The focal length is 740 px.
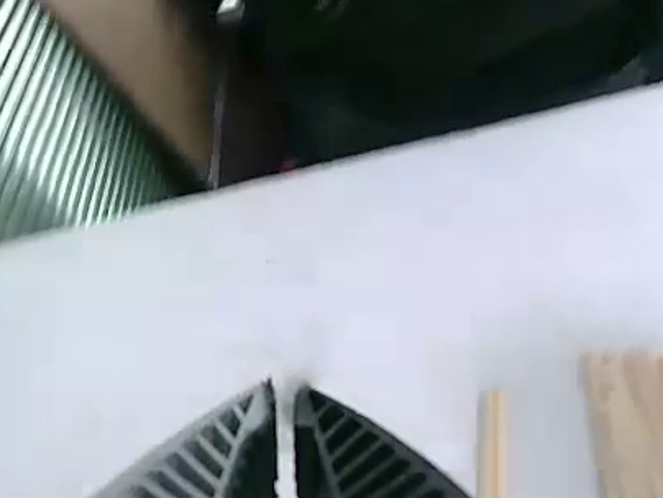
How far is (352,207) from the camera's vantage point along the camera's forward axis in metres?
0.46

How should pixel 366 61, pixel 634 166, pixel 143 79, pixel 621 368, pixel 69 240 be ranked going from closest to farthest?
pixel 621 368 → pixel 634 166 → pixel 69 240 → pixel 366 61 → pixel 143 79

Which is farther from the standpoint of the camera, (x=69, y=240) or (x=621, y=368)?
(x=69, y=240)

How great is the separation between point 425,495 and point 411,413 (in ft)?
0.83

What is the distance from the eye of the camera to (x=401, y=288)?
0.40 metres

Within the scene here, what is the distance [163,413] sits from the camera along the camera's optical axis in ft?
1.28

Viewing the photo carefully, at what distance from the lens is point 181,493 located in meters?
0.10

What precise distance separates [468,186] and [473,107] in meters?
0.39

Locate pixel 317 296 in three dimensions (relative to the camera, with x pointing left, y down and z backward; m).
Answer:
(0.008, 0.027, -0.415)

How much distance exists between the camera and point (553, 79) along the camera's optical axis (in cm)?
81.2

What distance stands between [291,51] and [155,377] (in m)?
0.48

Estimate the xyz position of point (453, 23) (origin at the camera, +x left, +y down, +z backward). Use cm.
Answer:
(-12.1, -22.3, -74.2)

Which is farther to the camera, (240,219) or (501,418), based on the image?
(240,219)

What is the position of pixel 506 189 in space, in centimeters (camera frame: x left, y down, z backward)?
(-10.0, -3.4, -42.8)

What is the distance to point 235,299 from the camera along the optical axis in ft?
1.42

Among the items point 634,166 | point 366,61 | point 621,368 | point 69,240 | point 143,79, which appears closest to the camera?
point 621,368

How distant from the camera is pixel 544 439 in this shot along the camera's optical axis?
32.0 centimetres

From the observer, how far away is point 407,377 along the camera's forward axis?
362 millimetres

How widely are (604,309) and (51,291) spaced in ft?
1.11

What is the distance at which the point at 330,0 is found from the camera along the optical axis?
0.74m

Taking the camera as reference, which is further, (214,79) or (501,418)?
(214,79)

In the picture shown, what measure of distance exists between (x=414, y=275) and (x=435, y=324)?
0.04 meters

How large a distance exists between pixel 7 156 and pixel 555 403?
697 millimetres
